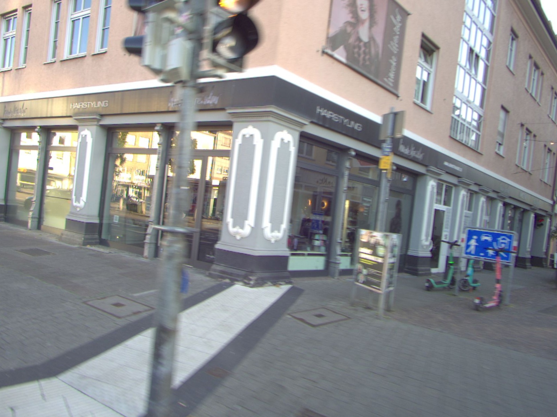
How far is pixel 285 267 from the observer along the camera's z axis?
675cm

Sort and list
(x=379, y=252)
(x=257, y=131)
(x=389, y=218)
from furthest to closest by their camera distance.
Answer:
(x=389, y=218), (x=257, y=131), (x=379, y=252)

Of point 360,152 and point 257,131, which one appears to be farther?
point 360,152

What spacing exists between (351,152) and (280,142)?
7.84 feet

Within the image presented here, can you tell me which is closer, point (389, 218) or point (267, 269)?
point (267, 269)

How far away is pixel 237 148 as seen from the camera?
6.58 meters

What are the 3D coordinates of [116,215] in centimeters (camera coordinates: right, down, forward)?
(-419, 19, 864)

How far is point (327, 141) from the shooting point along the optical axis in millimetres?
7872

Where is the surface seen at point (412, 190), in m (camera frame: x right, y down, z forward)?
(4.09, -0.51, 10.77)

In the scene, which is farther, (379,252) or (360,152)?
(360,152)

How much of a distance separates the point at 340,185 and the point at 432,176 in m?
4.20

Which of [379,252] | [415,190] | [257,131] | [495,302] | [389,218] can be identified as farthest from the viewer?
[415,190]

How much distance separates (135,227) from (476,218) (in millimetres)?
12511

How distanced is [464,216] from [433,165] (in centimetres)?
334

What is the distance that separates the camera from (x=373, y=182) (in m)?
9.29

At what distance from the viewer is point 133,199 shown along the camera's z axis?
9735 mm

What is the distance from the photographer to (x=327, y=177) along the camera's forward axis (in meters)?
10.9

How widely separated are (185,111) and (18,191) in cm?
1246

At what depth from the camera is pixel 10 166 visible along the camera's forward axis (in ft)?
36.4

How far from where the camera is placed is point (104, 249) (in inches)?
320

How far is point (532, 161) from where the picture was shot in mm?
18618

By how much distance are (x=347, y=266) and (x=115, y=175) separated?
6459 mm

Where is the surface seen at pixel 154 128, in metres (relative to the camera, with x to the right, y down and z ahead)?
(-2.95, -1.83, 8.07)
